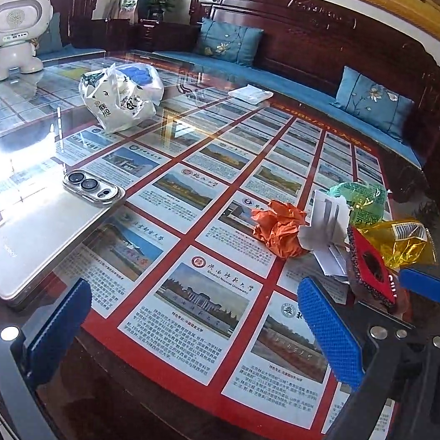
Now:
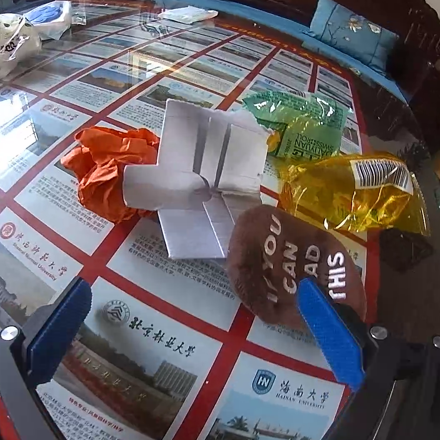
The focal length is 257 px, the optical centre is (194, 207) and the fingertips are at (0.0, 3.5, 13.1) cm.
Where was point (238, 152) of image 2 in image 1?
[340, 222]
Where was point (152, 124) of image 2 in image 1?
[271, 197]
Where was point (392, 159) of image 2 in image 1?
[415, 221]
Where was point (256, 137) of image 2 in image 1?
[348, 214]
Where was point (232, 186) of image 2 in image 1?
[339, 240]
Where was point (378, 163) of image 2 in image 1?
[407, 225]
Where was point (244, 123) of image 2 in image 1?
[342, 206]
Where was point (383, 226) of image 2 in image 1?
[409, 262]
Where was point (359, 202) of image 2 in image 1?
[396, 249]
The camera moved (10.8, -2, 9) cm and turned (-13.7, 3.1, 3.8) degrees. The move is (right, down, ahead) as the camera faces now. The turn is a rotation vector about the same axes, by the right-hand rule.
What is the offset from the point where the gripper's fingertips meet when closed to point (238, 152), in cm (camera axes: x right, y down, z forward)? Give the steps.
Match in image 1: (340, 222)
Lens distortion: too large to triangulate
Depth: about 13.8 cm
Right of the camera: about 2.4 cm
Down from the camera: about -3.1 cm
From the fingertips = (right, down, depth) - fingertips = (2.4, -3.1, 13.8) - (0.0, 3.5, 13.1) = (2.4, -6.6, 0.7) cm
Between the fingers? no
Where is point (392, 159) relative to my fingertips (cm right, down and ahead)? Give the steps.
Match in image 1: (415, 221)
Lens distortion: too large to triangulate
Depth: about 13.9 cm
Right of the camera: about 14.0 cm
Down from the camera: about -3.4 cm
From the fingertips = (right, down, depth) - fingertips = (14.0, -3.4, 13.9) - (0.0, 3.5, 13.1) = (14.0, -6.9, 0.8) cm
Between the fingers? no
